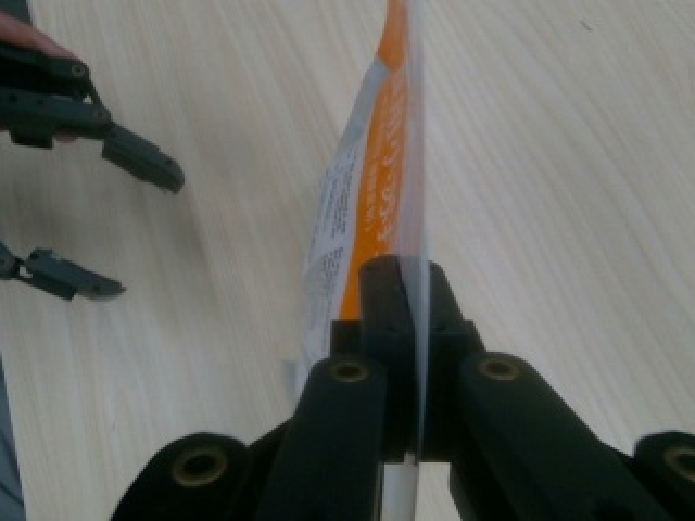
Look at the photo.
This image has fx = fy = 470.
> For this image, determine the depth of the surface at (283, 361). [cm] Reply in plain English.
The estimated depth of the surface at (283, 361) from the camera is 25.6 cm.
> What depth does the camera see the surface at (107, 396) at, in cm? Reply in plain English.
The estimated depth of the surface at (107, 396) from the camera is 26.4 cm.
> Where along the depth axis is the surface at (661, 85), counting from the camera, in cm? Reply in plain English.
From where the picture was taken, the surface at (661, 85) is about 25.8 cm away.
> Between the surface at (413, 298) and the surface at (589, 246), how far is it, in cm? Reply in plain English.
The straight-line distance between the surface at (589, 246) and the surface at (413, 298) is 19.3 cm.
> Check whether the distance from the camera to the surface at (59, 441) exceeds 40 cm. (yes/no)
No
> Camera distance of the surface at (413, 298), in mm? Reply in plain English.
The distance from the camera to the surface at (413, 298) is 91 mm.
